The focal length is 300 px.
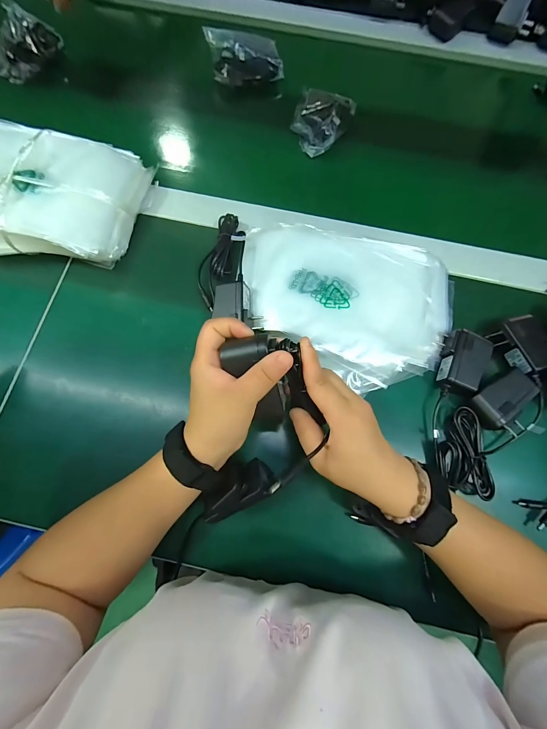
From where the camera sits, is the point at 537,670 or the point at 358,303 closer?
the point at 537,670

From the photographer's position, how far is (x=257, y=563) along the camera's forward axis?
300mm

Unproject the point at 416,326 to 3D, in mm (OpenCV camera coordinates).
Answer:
(167, -44, 351)

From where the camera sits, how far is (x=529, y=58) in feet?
1.790

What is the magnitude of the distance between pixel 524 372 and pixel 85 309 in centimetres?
56.0

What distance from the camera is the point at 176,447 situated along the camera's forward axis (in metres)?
0.240

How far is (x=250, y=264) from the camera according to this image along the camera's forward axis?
0.389 m

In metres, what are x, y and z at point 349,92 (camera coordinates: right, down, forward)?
(0.172, -0.618, 0.683)

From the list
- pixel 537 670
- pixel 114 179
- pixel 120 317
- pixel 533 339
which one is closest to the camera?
pixel 537 670

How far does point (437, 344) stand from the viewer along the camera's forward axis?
0.361 m

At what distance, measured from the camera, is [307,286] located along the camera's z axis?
0.363 meters

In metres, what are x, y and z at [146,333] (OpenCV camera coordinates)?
(-0.211, -0.052, 0.499)

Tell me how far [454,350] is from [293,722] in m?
0.340

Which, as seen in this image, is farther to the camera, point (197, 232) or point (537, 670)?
point (197, 232)

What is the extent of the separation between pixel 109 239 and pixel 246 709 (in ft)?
1.453

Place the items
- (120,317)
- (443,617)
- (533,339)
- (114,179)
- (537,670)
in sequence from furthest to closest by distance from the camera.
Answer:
(120,317) > (114,179) > (533,339) > (443,617) > (537,670)

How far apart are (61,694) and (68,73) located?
2.710 ft

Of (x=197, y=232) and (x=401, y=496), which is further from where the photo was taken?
(x=197, y=232)

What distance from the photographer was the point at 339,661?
6.80 inches

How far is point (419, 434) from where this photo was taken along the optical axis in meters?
0.354

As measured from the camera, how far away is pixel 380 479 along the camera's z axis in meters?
0.243

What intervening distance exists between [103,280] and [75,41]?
447 mm

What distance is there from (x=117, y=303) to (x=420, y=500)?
461 mm
